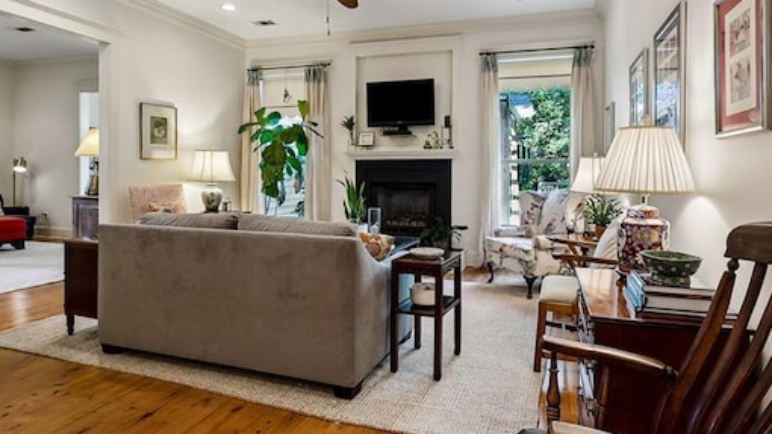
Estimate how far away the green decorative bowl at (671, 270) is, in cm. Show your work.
Edge pixels: (641, 256), (701, 263)
Actual size ≈ 18.8 cm
Size in pixels = sqrt((701 - 641)^2 + (263 - 256)^2) = 60 px
Focal length ≈ 450 px
Depth = focal length * actual size / size in pixels = 450 * 18.8 / 60 = 141.0 cm
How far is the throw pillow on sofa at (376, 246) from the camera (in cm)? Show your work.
Edge pixels: (359, 239), (394, 239)
Actual size ≈ 20.1 cm
Size in pixels = 394 - 359 = 35 px
Depth = focal length * actual size / size in pixels = 450 * 20.1 / 35 = 258.4 cm
